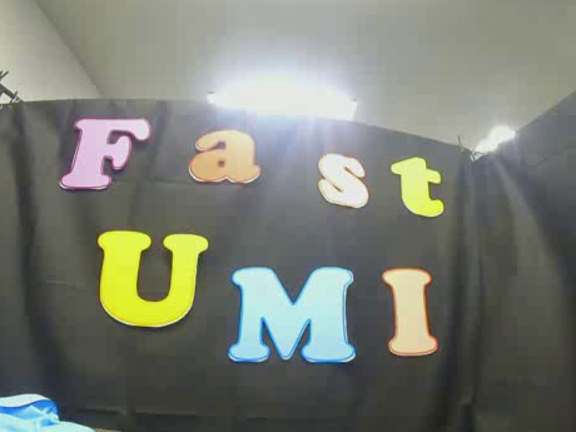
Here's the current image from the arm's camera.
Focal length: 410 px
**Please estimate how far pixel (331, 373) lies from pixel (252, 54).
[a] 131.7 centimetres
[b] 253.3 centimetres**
b

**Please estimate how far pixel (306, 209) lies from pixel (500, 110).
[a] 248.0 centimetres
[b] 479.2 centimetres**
a

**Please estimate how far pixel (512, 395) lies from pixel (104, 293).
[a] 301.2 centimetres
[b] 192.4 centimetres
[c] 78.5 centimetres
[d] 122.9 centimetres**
d

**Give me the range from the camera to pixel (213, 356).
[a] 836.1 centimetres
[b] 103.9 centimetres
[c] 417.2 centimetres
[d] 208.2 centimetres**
b

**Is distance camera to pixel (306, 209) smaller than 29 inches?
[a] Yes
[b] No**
b

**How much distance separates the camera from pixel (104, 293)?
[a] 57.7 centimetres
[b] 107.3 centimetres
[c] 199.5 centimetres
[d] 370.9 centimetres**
b

